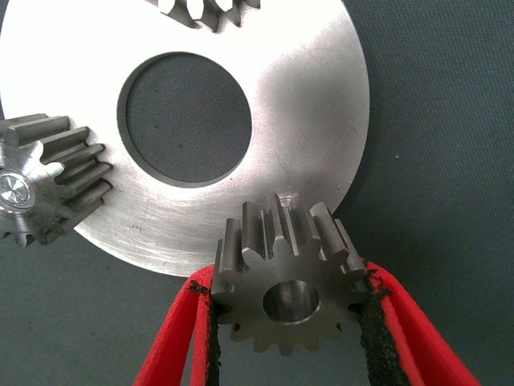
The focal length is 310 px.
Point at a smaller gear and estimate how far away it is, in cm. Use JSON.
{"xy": [52, 185], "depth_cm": 9.6}
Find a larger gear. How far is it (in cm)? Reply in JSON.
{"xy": [290, 271], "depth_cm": 7.7}
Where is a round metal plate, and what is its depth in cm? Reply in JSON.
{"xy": [70, 52], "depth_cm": 10.6}
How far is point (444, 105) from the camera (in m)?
0.120
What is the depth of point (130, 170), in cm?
12.2
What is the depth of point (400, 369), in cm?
6.2
